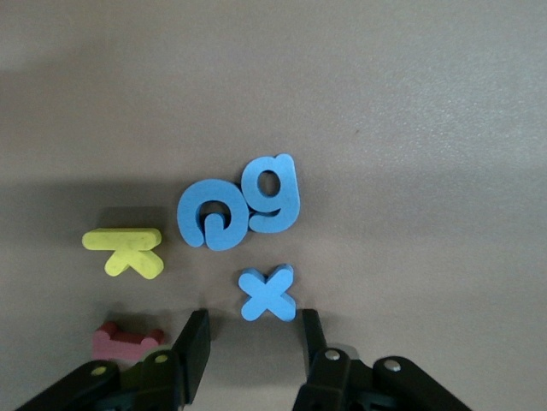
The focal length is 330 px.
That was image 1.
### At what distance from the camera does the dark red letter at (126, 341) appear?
Around 153 mm.

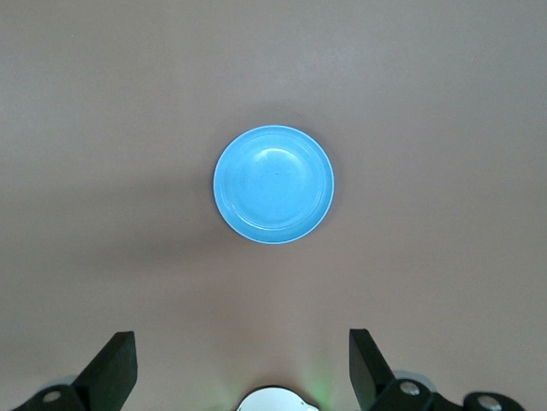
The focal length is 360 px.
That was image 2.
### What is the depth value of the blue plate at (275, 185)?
Estimated at 609 mm.

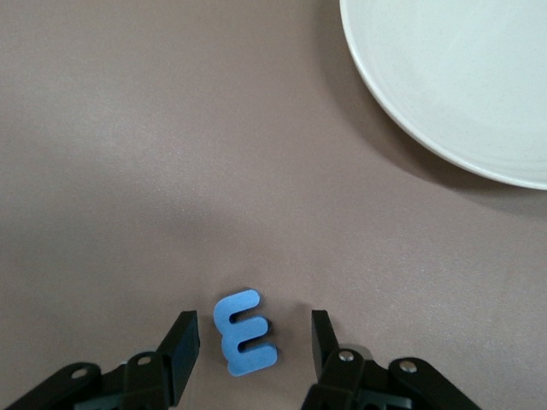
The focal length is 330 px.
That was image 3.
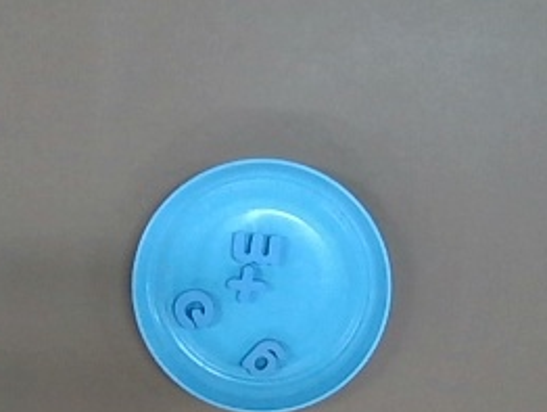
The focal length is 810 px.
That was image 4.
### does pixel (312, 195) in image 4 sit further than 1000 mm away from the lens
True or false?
false

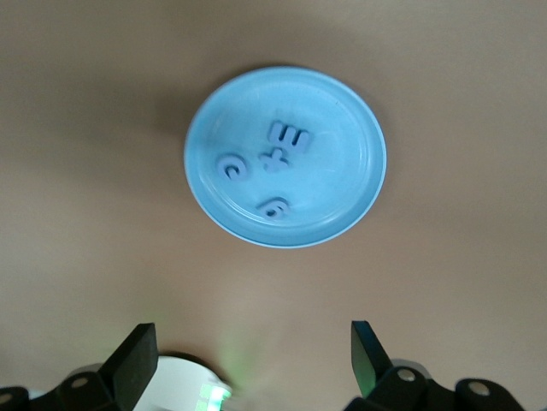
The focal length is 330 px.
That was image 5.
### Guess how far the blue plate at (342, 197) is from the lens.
It's about 355 mm away.

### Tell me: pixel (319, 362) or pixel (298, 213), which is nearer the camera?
Pixel (298, 213) is nearer.

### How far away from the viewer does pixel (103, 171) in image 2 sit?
I'd say 600 mm.

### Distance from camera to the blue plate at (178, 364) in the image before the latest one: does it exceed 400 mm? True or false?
true

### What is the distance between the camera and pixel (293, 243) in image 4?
The camera is 627 mm from pixel (293, 243) in image 4.

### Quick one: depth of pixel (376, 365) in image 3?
It's roughly 116 mm from the lens.

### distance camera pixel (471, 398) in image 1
Depth: 155 mm.

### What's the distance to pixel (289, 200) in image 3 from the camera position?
Depth: 179 mm.

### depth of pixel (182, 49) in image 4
619 mm from the camera.

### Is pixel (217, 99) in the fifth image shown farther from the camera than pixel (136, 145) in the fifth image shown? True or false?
false

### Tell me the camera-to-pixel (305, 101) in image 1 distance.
Pixel (305, 101) in image 1 sits about 143 mm away.

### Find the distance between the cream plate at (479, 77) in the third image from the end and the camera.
About 183 mm from the camera.

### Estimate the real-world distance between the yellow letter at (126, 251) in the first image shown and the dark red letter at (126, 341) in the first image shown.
Roughly 43 mm in a straight line.

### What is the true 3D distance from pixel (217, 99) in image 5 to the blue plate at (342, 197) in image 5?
They're about 162 mm apart.

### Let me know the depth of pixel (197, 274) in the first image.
Pixel (197, 274) in the first image sits about 155 mm away.

